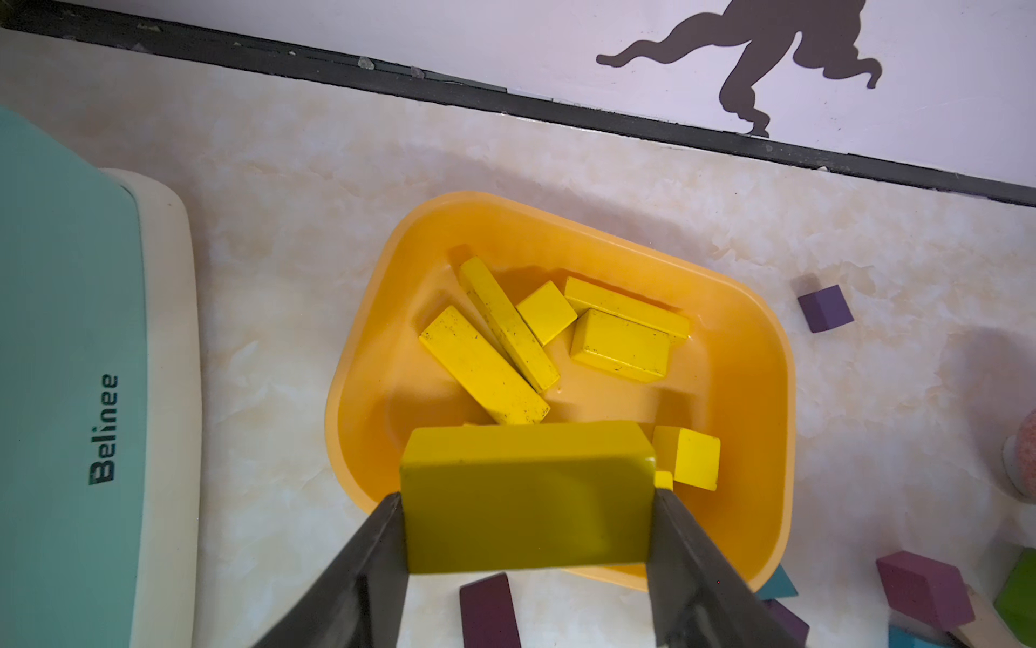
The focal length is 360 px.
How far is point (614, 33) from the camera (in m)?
0.287
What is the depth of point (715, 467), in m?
0.227
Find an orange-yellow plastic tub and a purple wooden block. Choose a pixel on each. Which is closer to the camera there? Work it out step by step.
Orange-yellow plastic tub: at (724, 392), depth ≈ 25.5 cm
Purple wooden block: at (487, 608), depth ≈ 20.6 cm
Compare the depths: 20.6 < 25.5
Closer: purple wooden block
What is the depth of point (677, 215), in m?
0.307
